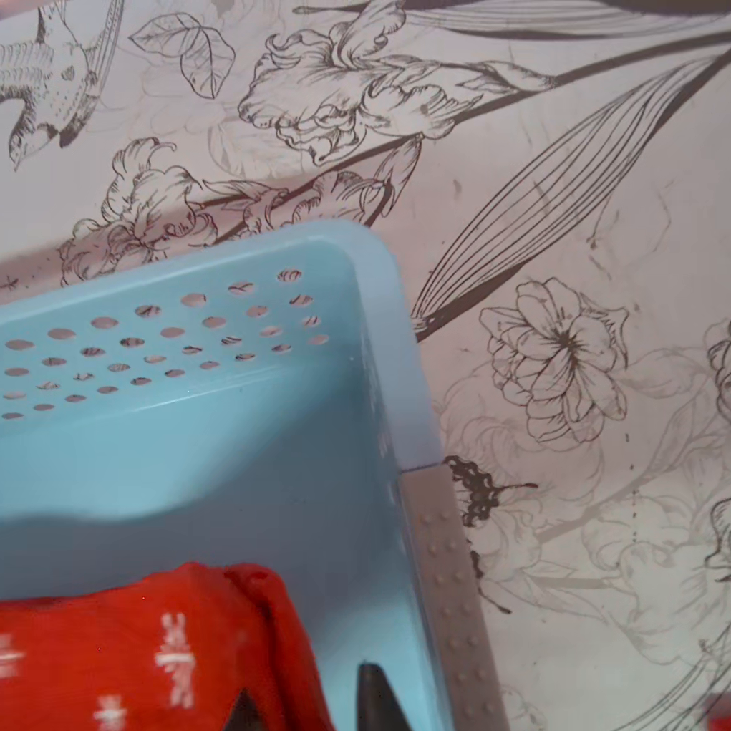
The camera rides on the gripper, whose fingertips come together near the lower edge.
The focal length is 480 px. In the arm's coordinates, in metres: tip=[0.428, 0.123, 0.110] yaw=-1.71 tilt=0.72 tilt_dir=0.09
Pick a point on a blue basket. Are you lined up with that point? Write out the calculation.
Blue basket: at (184, 409)
Going straight down, the gripper lands at: (320, 690)
Gap right in the image ≈ -0.077 m
Gap up in the image ≈ 0.080 m
Image right, in the arm's axes = (cos(yaw), sin(yaw)) = (cos(-1.71), sin(-1.71)) = (-0.139, -0.990)
Image up, in the arm's axes = (-sin(yaw), cos(yaw)) = (0.990, -0.139)
Move = gap right × image right + gap up × image up = -0.077 × (-0.139, -0.990) + 0.080 × (0.990, -0.139) = (0.090, 0.065) m
Goal = tip + move = (0.428, 0.123) + (0.090, 0.065) = (0.518, 0.188) m
Distance to move = √(0.090² + 0.065²) = 0.111 m
Lined up (within 0.02 m)? 0.111 ≥ 0.02, so no
